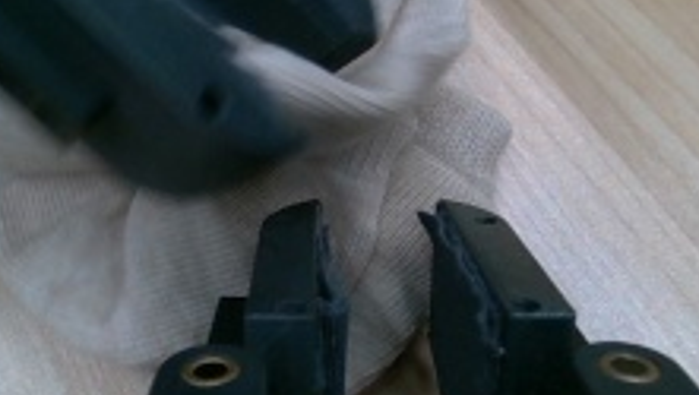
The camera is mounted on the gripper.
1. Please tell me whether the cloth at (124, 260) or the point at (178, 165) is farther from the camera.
The cloth at (124, 260).
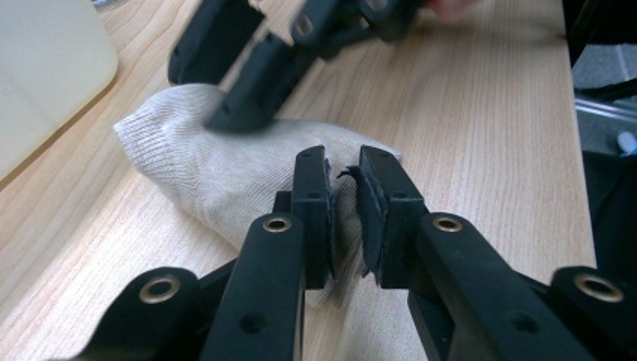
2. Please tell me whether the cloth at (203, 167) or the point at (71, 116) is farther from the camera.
The point at (71, 116).
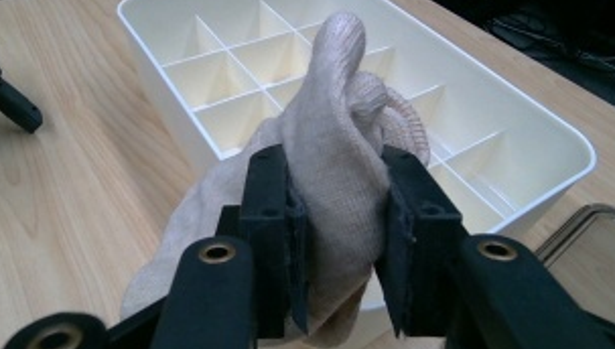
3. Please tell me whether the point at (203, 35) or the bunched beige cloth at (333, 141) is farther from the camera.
The point at (203, 35).
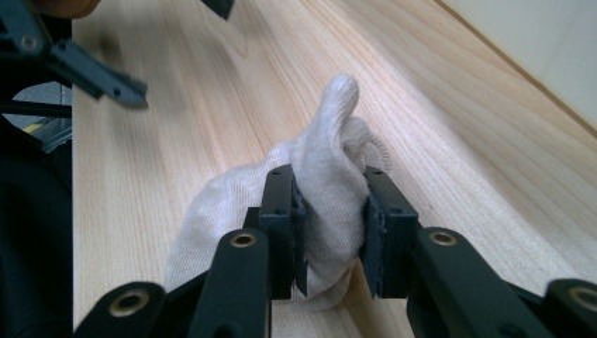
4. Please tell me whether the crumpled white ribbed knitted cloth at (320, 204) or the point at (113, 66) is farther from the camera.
The point at (113, 66).
